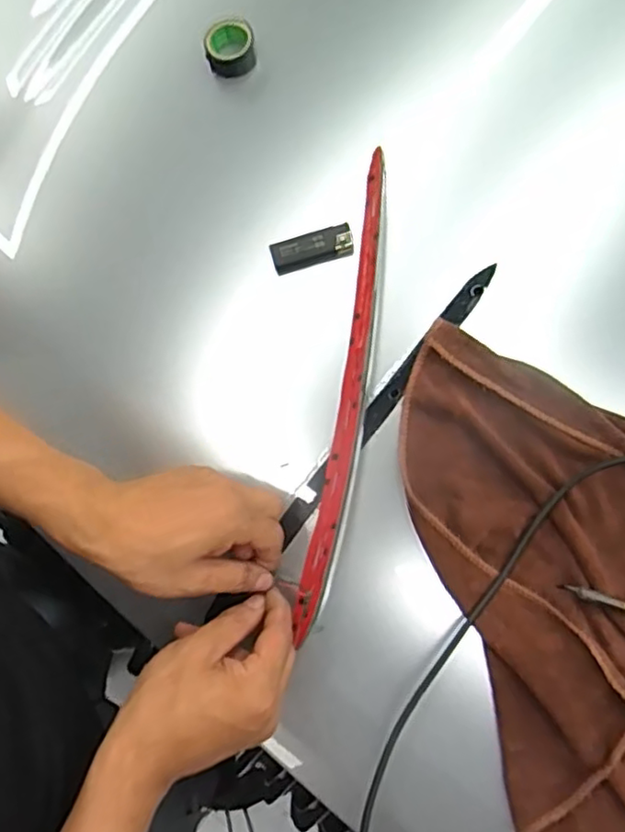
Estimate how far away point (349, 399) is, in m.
0.476
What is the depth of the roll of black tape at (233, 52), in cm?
57.0
